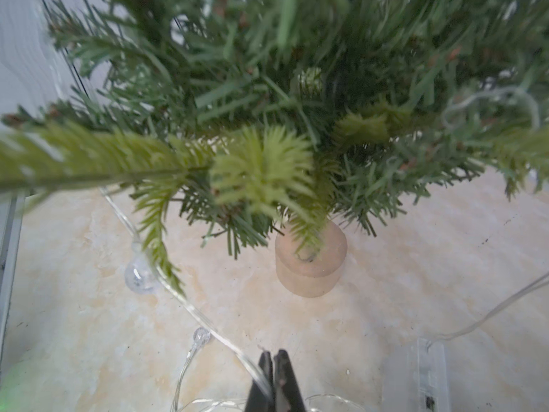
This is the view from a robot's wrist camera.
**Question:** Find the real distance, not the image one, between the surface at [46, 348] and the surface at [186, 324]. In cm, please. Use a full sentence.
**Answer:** The distance of the surface at [46, 348] from the surface at [186, 324] is about 14.5 centimeters.

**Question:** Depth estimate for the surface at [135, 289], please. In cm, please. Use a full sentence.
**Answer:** Measured from the camera, the surface at [135, 289] is 27.8 centimeters away.

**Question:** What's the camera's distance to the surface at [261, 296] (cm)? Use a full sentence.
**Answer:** The range from the camera to the surface at [261, 296] is 26.6 centimeters.

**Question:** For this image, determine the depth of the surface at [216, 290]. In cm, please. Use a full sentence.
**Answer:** The depth of the surface at [216, 290] is 27.3 centimeters.

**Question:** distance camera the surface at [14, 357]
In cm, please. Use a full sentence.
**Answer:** In this image, the depth of the surface at [14, 357] is roughly 23.8 centimeters.

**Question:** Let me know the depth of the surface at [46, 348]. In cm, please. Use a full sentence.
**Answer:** Relative to the camera, the surface at [46, 348] sits at a depth of 24.2 centimeters.

